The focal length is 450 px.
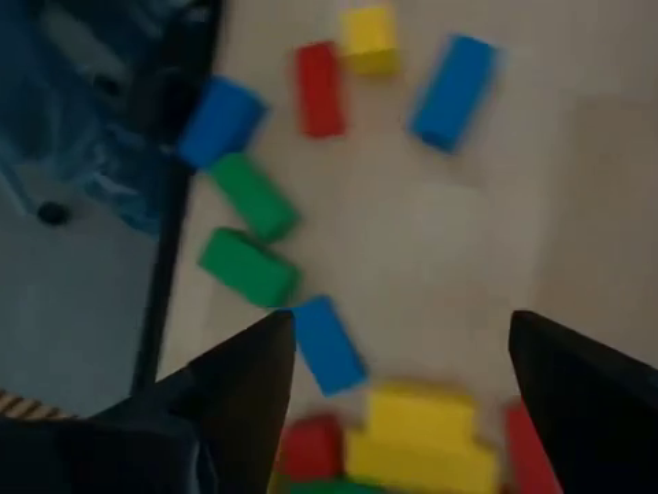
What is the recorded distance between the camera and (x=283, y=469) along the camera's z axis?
0.891 ft

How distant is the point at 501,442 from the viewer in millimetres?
261

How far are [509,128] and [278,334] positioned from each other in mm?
232

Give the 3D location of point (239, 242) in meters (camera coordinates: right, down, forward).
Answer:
(-0.055, -0.003, 0.282)

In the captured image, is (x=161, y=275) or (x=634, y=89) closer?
(x=634, y=89)

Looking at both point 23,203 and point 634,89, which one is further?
point 23,203

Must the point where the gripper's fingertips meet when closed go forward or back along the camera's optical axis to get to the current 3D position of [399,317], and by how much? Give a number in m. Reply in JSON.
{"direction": "forward", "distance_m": 0.175}

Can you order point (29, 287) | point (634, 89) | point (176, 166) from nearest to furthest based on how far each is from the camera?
point (634, 89)
point (176, 166)
point (29, 287)

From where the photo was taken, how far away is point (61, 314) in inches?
46.64

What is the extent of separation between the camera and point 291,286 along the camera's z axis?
293 mm

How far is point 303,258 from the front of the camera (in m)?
0.30

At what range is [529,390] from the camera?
9.1 centimetres

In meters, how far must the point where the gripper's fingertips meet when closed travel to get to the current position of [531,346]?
0.03

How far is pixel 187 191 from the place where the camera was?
12.97 inches

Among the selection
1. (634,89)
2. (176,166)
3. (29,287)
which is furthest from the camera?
(29,287)

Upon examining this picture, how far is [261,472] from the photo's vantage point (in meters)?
0.09

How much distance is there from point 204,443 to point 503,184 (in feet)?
0.82

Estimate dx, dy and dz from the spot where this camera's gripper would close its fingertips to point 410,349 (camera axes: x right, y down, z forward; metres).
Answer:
(0.034, 0.046, 0.172)

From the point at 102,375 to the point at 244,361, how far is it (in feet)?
4.05

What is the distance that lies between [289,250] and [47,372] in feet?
3.83

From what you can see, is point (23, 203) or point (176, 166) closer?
point (176, 166)

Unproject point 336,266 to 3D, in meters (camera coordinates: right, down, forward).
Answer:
(0.005, 0.013, 0.296)

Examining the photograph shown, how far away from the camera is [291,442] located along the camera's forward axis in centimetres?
27.3

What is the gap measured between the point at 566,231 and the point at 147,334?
0.29 m

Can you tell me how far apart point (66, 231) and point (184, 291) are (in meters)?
1.04

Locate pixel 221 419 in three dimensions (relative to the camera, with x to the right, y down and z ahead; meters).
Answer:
(-0.016, 0.026, 0.068)

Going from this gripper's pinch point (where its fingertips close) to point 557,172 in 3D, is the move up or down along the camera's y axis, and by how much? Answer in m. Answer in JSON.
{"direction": "up", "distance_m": 0.064}
